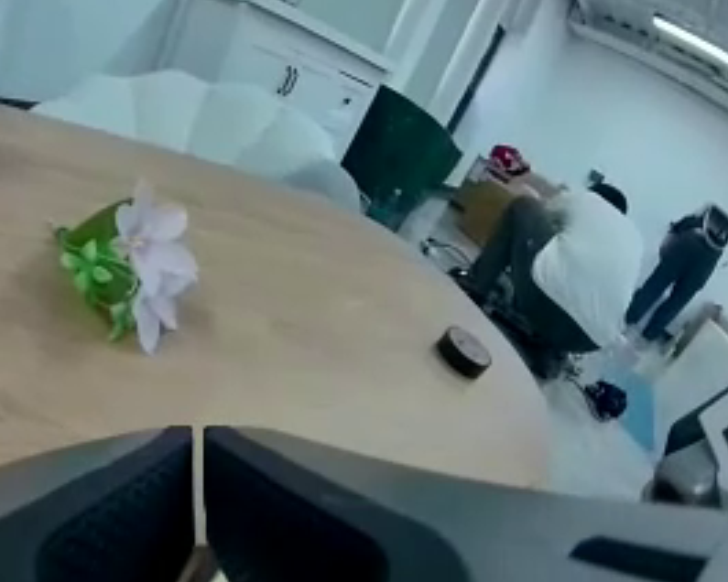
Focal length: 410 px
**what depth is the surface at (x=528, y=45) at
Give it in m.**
~3.979 m.

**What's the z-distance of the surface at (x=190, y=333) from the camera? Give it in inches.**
~10.2 in.

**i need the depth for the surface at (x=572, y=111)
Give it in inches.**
~174.5 in.

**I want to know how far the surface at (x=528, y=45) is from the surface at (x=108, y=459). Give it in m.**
~4.951 m.

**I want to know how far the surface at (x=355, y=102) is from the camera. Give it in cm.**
~195.0 cm.

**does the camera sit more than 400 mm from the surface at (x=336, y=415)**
No.

